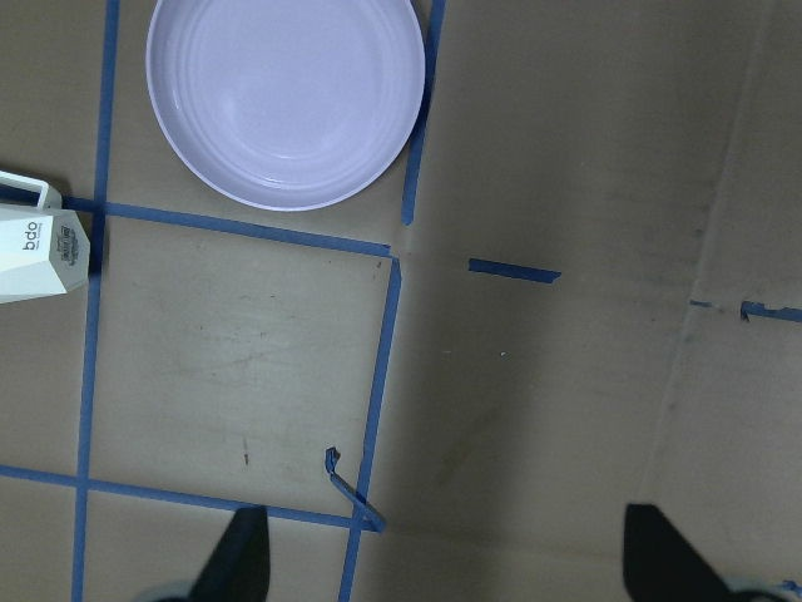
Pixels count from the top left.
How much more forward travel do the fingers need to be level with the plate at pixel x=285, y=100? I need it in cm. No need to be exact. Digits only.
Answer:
30
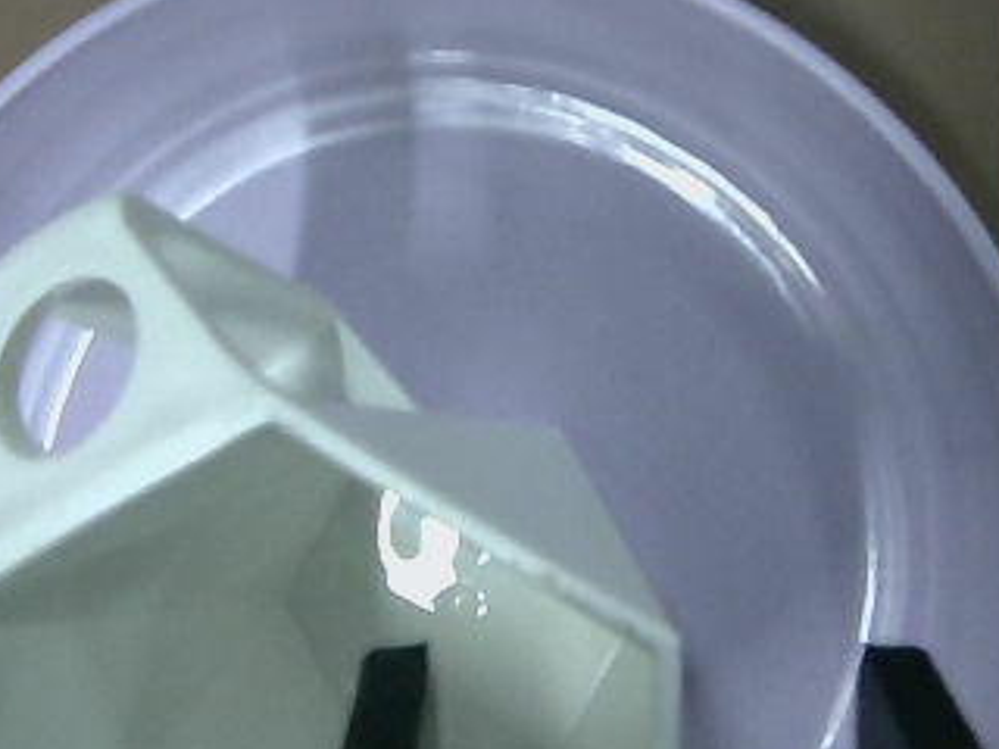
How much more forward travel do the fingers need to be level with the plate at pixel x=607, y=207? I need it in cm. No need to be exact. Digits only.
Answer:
8
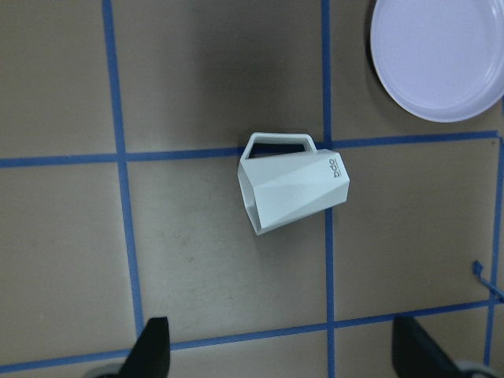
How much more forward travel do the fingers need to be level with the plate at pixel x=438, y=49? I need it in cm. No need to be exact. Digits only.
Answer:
30
